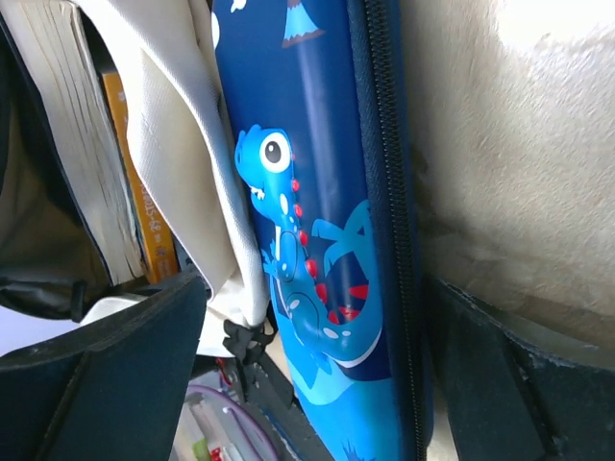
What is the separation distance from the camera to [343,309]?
0.12 meters

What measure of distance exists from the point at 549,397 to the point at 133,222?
28.2 cm

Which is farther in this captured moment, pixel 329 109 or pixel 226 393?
pixel 226 393

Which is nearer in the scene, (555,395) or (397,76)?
(555,395)

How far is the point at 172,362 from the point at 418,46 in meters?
0.12

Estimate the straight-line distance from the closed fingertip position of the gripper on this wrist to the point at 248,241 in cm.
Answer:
4.0

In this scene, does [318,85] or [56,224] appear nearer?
[318,85]

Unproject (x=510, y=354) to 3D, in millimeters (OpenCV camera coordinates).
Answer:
(41, 25, 79)

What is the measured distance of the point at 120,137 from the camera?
0.24 meters

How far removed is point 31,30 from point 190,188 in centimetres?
12.0

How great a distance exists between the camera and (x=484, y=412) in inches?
3.58

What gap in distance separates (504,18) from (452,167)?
0.04 m

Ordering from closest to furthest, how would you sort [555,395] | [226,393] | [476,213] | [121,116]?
[555,395]
[476,213]
[121,116]
[226,393]

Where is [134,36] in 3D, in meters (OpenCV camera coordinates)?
(-0.072, -0.080, 0.148)

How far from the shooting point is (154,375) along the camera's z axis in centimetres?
10.0

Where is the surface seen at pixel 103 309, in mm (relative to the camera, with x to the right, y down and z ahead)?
(-156, 54, 276)

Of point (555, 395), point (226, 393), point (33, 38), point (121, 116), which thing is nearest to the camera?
point (555, 395)

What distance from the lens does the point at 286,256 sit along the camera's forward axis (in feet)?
0.44

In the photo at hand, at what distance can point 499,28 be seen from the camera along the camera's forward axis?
9.9 cm

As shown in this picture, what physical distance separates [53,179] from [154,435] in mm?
239

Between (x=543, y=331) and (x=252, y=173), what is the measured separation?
103 millimetres

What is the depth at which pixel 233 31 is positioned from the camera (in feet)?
0.40

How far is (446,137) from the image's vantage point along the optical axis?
122 mm

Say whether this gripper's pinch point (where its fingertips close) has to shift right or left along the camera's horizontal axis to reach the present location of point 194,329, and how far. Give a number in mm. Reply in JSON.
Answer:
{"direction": "left", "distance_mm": 41}

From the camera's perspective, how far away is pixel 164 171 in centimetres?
16.7

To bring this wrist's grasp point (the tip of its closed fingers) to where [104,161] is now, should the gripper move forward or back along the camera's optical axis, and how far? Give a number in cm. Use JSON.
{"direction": "forward", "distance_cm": 9.8}

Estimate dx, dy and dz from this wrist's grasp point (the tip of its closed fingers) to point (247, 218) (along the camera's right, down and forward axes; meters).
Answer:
(-0.029, -0.026, 0.020)
